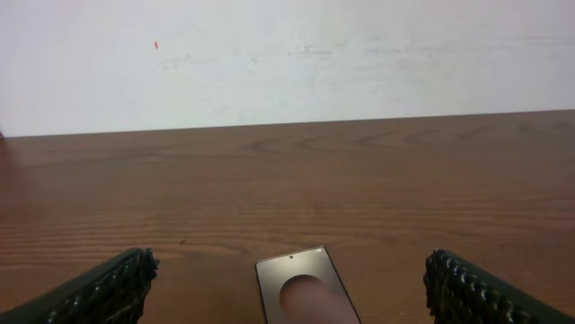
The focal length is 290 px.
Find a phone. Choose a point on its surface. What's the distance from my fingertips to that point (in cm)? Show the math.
Where the fingertips would meet: at (286, 266), depth ≈ 9.5 cm
Phone: at (302, 291), depth ≈ 27.3 cm
Ahead = object depth − fingertip depth = 27.3 − 9.5 = 17.8 cm
Right of the fingertips ≈ 1.3 cm
Down from the fingertips ≈ 8.6 cm
Distance = √(ahead² + right² + down²) = √(17.8² + 1.3² + 8.6²) = 19.8 cm
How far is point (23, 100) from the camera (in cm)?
55.6
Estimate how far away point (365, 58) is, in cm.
56.7
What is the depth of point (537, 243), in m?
0.32
